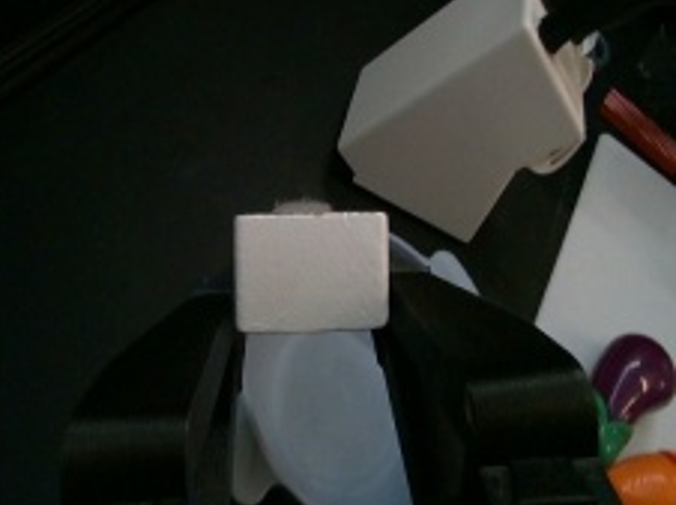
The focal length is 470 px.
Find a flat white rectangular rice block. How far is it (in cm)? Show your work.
Pixel: (309, 276)
Edges: (234, 273), (387, 273)
Size in pixels = 387 - 234 = 153 px
Physical size ≈ 3.4 cm
Depth = focal length * physical size / size in pixels = 470 * 3.4 / 153 = 10.4 cm
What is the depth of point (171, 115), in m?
0.383
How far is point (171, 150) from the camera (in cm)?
36.7
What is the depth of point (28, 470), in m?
0.254
